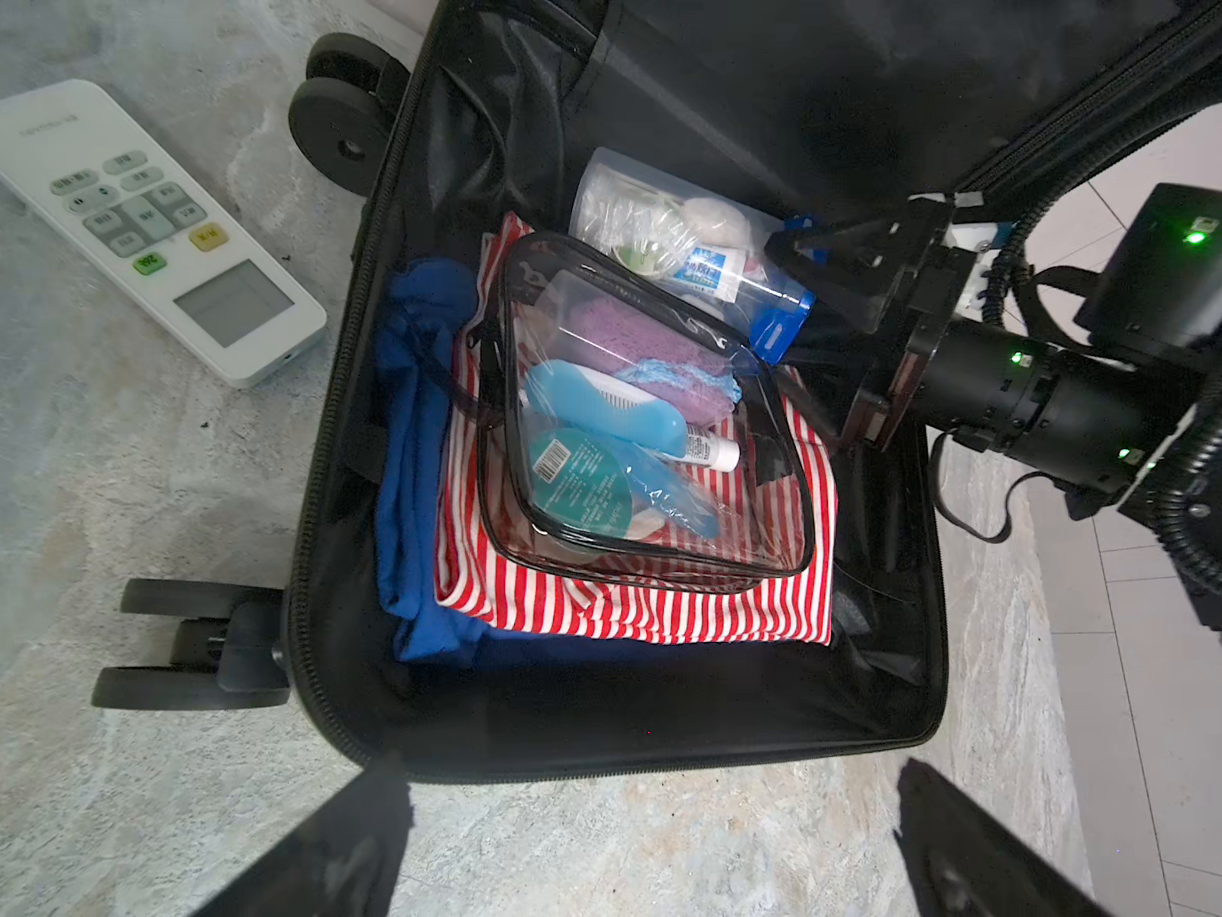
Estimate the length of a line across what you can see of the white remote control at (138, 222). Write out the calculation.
Actual size ≈ 5.5 cm
Edges: (98, 266), (186, 172)
Size in pixels = √((186 - 98)² + (266 - 172)²) = 129 px
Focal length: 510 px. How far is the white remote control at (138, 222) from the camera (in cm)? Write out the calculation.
Depth = focal length · actual size / size in pixels = 510 · 5.5 / 129 = 21.7 cm
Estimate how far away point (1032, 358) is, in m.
0.239
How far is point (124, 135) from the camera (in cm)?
22.5
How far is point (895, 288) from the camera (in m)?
0.250
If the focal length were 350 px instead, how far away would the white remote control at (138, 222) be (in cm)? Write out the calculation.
Depth = focal length · actual size / size in pixels = 350 · 5.5 / 129 = 14.9 cm
